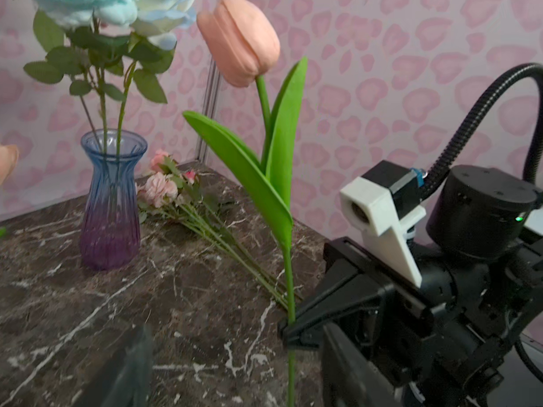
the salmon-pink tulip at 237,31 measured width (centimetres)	3.2
